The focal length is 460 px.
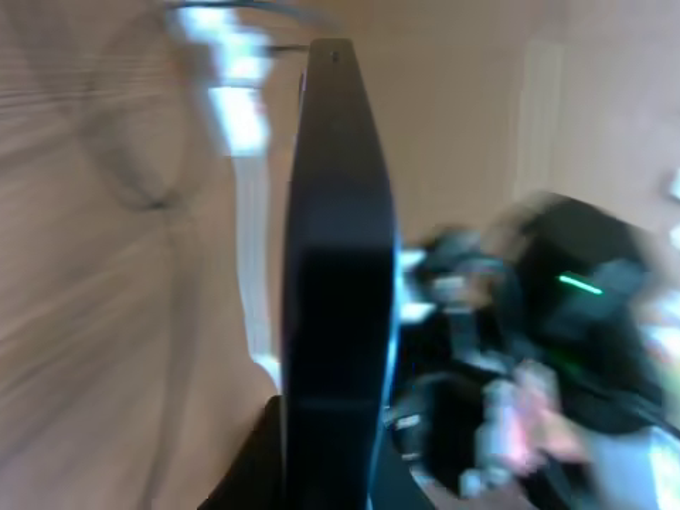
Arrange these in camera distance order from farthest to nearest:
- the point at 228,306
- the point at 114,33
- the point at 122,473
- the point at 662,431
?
1. the point at 228,306
2. the point at 122,473
3. the point at 114,33
4. the point at 662,431

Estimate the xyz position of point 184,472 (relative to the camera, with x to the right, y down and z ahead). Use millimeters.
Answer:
(-161, 226, 465)

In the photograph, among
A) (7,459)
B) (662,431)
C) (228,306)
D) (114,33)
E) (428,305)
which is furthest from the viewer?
(228,306)

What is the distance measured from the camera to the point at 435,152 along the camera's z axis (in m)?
0.921

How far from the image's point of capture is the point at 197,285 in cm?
47.9

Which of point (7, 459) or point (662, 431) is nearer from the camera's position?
point (7, 459)

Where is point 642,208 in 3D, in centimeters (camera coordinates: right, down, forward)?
(54.9, -8.4, 88.4)

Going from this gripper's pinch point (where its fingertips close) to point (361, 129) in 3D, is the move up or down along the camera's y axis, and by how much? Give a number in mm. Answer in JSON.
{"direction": "up", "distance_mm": 52}

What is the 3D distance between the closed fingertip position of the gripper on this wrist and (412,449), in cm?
17.2

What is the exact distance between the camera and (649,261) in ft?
0.873

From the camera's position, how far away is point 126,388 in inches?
14.52

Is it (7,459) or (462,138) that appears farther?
(462,138)

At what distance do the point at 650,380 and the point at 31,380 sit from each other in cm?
38.3

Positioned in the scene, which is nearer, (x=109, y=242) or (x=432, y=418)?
(x=432, y=418)

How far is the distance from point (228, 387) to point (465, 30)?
72.3cm

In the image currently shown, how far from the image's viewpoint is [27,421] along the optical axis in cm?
27.2

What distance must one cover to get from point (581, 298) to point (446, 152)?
0.699 meters

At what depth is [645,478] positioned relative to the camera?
0.965 feet

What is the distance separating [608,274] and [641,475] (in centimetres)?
13.7

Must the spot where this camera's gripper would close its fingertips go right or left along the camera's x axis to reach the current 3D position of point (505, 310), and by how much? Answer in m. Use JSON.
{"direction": "right", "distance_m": 0.108}

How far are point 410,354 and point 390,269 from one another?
8.62 inches

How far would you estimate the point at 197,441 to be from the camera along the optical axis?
490 millimetres

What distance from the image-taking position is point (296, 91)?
2.576 feet

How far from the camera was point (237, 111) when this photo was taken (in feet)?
1.738

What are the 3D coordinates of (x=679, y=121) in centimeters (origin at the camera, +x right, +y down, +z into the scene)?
(56.9, -22.6, 82.2)

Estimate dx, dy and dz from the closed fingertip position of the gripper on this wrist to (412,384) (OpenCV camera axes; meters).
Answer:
(0.047, 0.034, 0.150)

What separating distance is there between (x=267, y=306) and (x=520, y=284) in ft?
1.514
